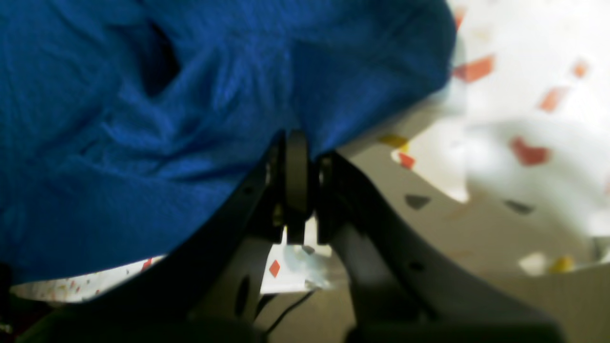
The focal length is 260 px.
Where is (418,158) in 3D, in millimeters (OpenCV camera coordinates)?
(49, -6, 114)

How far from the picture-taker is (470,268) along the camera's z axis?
0.11 metres

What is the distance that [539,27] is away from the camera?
86mm

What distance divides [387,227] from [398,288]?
17mm

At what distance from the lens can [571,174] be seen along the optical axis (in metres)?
0.09

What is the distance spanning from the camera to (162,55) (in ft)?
0.47

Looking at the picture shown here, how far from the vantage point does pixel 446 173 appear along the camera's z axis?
0.11 m

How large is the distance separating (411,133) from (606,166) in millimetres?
64

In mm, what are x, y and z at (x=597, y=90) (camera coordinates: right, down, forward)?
(96, -27, 84)

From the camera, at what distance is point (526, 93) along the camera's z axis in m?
0.09

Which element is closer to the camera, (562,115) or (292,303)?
(562,115)

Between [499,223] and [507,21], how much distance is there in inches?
2.95

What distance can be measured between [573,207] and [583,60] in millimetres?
51

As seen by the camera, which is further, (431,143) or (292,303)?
(292,303)

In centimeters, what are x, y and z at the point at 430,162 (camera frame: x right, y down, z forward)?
(5.3, -0.4, 11.2)

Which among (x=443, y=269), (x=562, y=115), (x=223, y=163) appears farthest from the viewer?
(x=223, y=163)

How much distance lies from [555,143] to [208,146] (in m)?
0.15

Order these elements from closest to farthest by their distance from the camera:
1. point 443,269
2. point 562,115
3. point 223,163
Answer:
point 443,269, point 562,115, point 223,163

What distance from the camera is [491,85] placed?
3.77 inches

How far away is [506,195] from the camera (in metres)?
0.10

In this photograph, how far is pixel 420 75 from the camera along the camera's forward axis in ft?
0.32

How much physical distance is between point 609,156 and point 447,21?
0.07 metres

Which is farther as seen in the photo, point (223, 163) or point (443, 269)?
point (223, 163)
